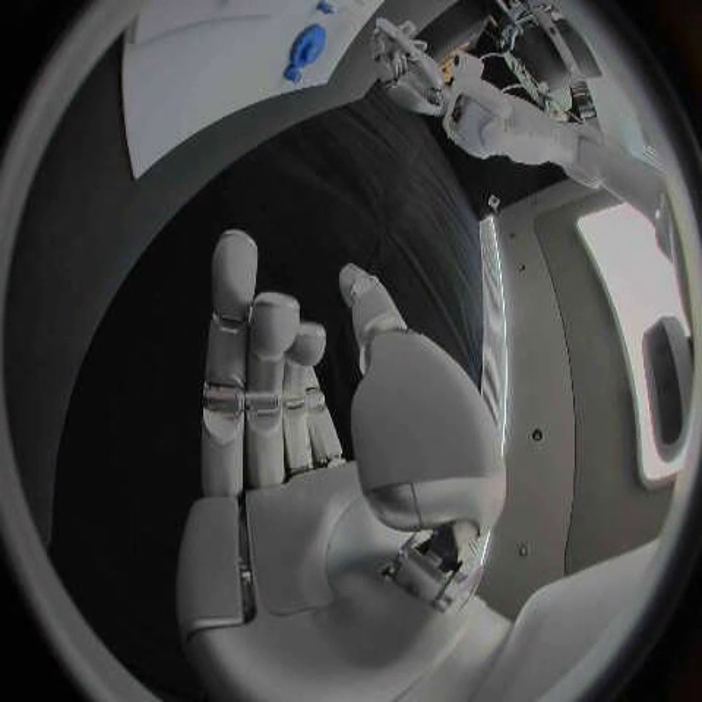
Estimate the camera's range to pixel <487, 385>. 113.7 centimetres
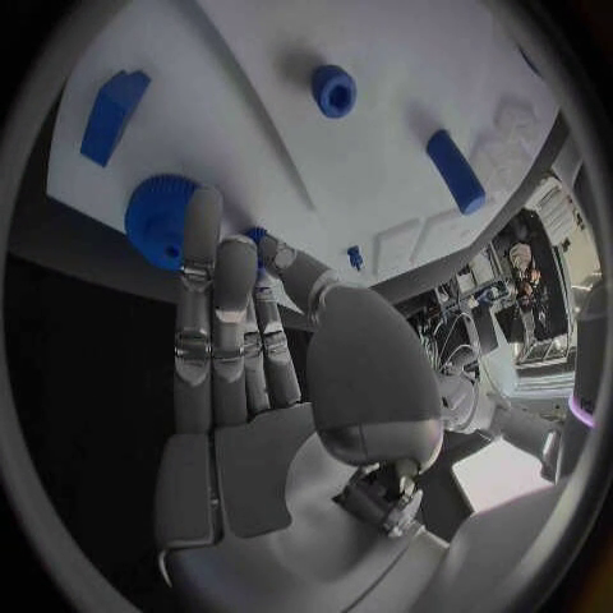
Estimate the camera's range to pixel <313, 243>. 15.6 centimetres
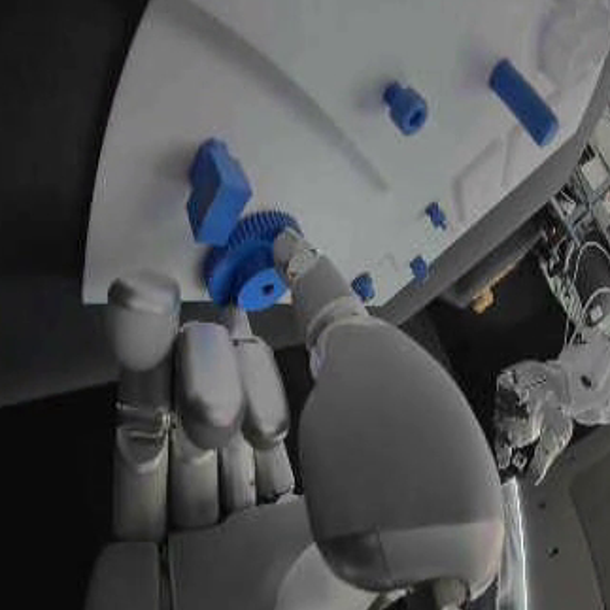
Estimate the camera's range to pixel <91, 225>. 7.8 centimetres
